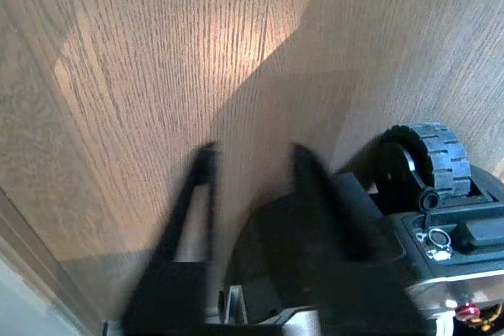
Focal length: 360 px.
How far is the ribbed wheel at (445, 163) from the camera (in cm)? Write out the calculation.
Physical size ≈ 11.1 cm
Edge pixels: (405, 125), (469, 186)
Apparent size = √((469 - 405)² + (186 - 125)²) = 88 px
Depth = focal length · physical size / apparent size = 360 · 11.1 / 88 = 45.4 cm
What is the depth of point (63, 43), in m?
0.367
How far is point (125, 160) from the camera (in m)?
0.511
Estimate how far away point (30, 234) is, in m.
0.594
